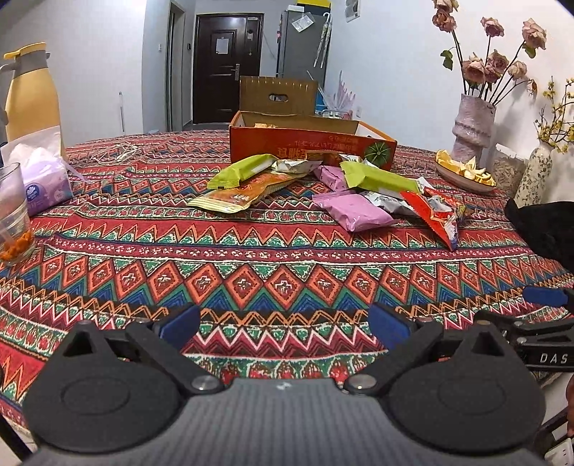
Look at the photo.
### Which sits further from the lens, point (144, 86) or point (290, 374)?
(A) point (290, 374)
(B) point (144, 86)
(B)

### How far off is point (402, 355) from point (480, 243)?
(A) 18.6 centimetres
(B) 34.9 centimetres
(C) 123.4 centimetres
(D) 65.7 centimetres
(B)

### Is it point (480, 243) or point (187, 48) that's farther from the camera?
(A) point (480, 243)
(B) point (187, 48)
(B)

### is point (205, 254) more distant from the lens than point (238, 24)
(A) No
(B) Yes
(A)

